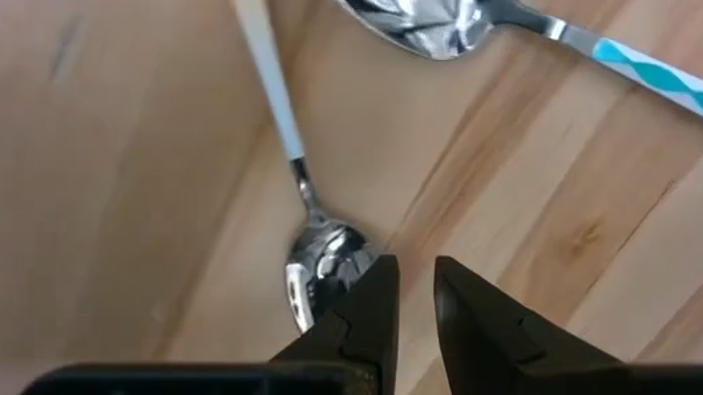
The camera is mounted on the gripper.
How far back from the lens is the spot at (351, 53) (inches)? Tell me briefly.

In camera coordinates, the spot at (351, 53) has a depth of 4.8 in.

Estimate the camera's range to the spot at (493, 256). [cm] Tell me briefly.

The distance between the lens and the spot at (493, 256) is 15.3 cm.

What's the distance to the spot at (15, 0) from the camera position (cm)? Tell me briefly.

The spot at (15, 0) is at a depth of 11.1 cm.

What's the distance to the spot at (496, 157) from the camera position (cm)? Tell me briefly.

The depth of the spot at (496, 157) is 13.8 cm.

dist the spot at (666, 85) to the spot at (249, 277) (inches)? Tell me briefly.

Going straight from the spot at (666, 85) to the spot at (249, 277) covers 5.7 in.

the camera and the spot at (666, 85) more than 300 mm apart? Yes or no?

no

